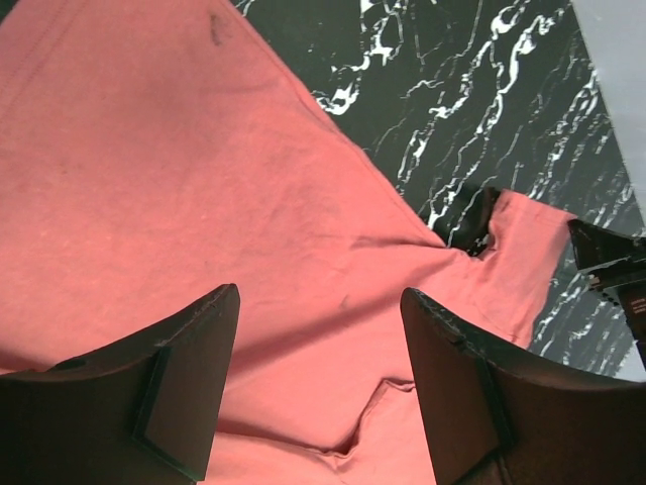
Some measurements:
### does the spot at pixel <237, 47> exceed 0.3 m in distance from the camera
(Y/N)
N.

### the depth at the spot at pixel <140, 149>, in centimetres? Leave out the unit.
22.9

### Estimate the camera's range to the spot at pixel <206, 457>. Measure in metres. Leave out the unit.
0.114

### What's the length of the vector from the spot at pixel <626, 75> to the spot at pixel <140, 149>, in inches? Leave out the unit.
20.3

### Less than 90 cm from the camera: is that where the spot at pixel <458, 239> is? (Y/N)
Y.

